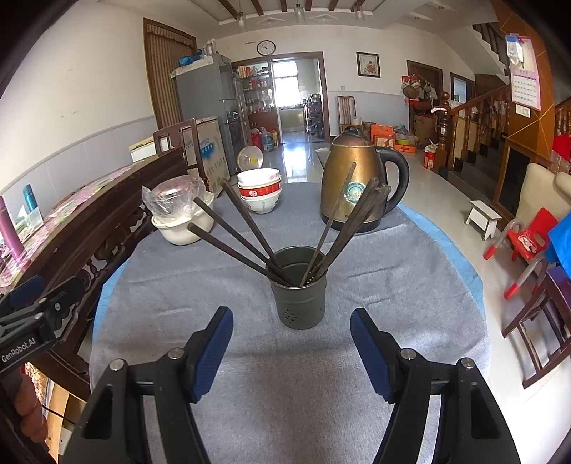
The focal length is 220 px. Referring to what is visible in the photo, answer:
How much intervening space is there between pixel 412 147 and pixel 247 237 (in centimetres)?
423.2

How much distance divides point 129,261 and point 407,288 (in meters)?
0.683

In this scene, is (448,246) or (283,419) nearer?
(283,419)

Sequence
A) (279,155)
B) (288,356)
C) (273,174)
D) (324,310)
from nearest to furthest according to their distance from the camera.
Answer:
(288,356), (324,310), (273,174), (279,155)

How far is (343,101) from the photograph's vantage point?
11.580 feet

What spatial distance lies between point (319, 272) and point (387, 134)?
4289 mm

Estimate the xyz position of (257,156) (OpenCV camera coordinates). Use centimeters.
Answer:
(-38.7, -115.5, 247.9)

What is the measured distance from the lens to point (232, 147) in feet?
8.673

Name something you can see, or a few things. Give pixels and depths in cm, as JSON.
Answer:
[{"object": "holder", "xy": [299, 289], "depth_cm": 25.8}, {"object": "kettle", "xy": [357, 182], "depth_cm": 43.2}]

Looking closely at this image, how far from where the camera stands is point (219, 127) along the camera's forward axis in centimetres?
226.1

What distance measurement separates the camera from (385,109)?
11.769 ft

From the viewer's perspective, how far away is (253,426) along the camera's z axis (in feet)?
0.677

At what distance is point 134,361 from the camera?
0.276 m

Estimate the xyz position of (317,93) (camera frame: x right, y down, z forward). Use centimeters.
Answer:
(60.4, -335.4, 375.1)

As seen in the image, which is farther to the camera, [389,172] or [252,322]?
[389,172]

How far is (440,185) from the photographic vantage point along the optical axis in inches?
85.79

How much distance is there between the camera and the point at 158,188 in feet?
1.542

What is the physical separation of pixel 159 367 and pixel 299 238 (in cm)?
45.3
